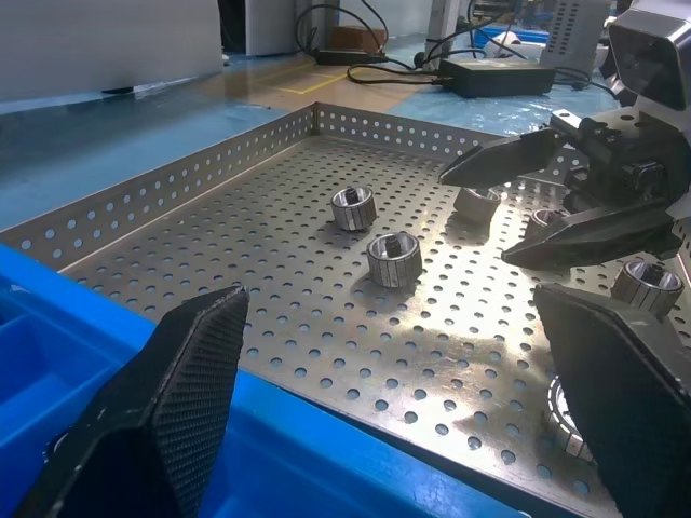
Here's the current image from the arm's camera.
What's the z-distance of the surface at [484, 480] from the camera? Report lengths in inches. approx. 6.6 inches
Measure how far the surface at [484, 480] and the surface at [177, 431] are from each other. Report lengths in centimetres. approx. 14.4 centimetres
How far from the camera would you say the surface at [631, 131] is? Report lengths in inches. approx. 8.8 inches
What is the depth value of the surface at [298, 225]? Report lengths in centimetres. approx. 34.7 centimetres
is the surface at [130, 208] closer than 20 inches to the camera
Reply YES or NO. YES
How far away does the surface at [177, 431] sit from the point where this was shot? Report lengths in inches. approx. 2.5 inches
